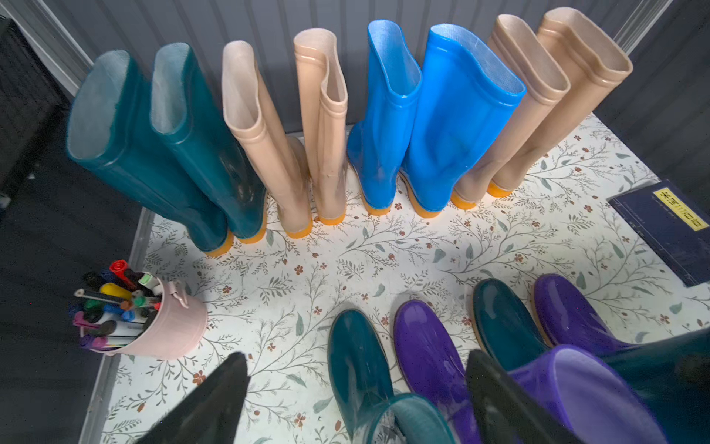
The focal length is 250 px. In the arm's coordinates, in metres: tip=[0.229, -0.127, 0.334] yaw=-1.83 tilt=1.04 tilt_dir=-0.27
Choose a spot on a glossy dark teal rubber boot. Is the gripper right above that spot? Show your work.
Glossy dark teal rubber boot: at (354, 377)
Going straight down, the gripper lands at: (351, 382)
Error right in the image ≈ 0.003 m
Error up in the image ≈ 0.005 m
Image right, in the arm's axes = (cos(yaw), sin(yaw)) = (cos(-1.83), sin(-1.83)) = (-0.256, -0.967)
Image up, in the arm's axes = (-sin(yaw), cos(yaw)) = (0.967, -0.256)
Move = error right × image right + error up × image up = 0.003 × (-0.256, -0.967) + 0.005 × (0.967, -0.256) = (0.004, -0.004) m
New position = tip + move = (0.229, -0.127) + (0.004, -0.004) = (0.233, -0.131) m
Length of the move = √(0.004² + (-0.004)²) = 0.006 m
Lined up (within 0.02 m)? 0.006 < 0.02, so yes
